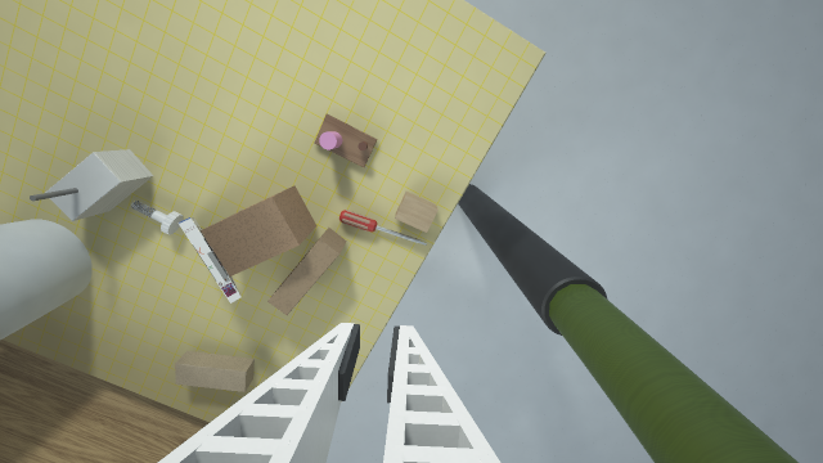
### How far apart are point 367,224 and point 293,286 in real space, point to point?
11.5 cm

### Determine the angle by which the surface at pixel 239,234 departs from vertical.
90 deg

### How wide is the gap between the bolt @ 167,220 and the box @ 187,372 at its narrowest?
17.6 cm

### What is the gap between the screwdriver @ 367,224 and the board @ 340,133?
5.7 cm

